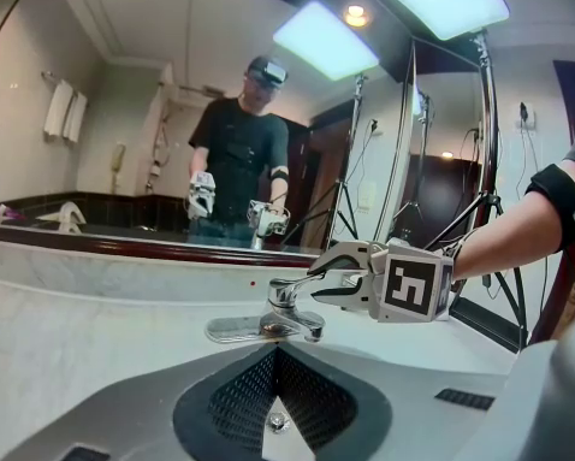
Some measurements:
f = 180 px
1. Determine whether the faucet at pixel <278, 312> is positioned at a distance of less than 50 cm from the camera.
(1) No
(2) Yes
(2) Yes
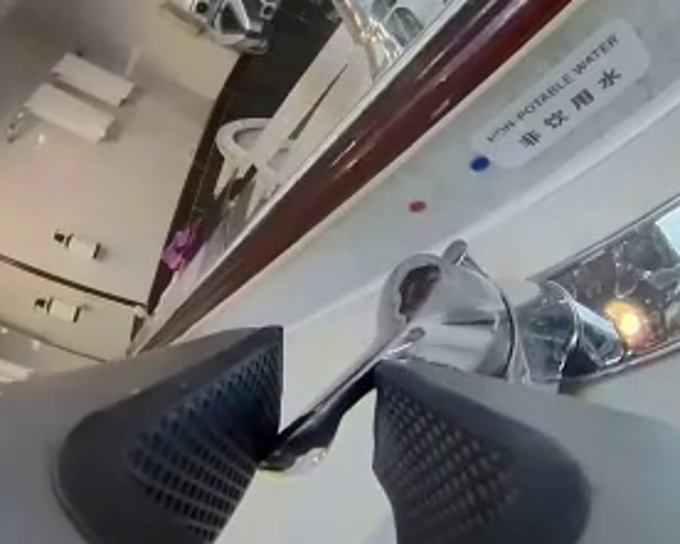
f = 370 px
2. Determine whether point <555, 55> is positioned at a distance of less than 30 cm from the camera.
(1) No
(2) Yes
(2) Yes
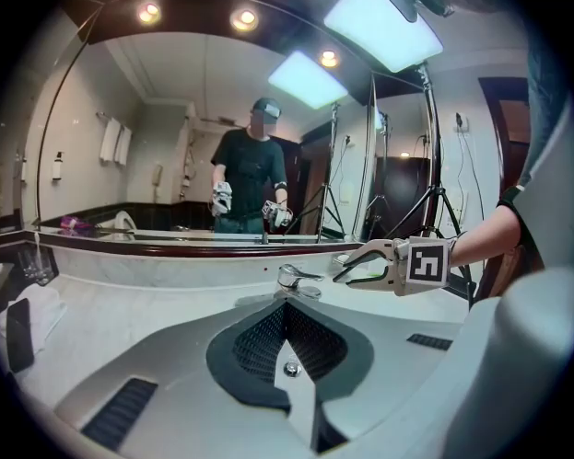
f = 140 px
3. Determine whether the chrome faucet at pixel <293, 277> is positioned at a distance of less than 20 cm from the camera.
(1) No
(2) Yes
(1) No
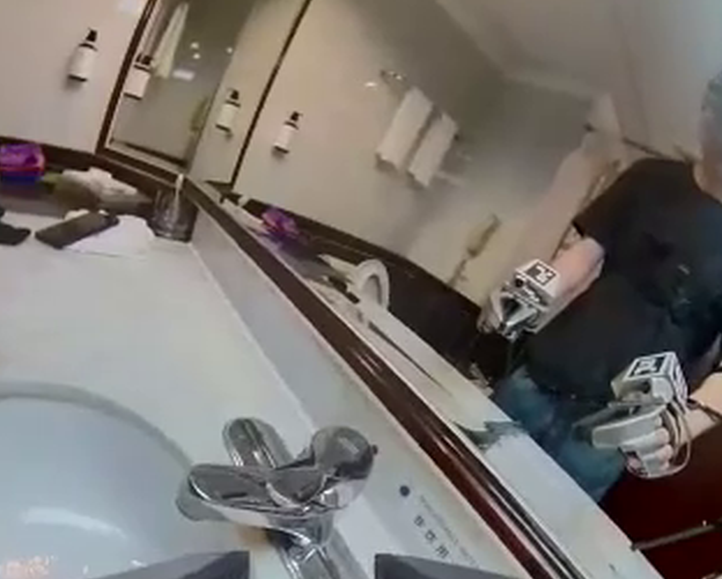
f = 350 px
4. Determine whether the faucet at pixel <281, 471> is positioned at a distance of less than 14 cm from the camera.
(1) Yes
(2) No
(2) No
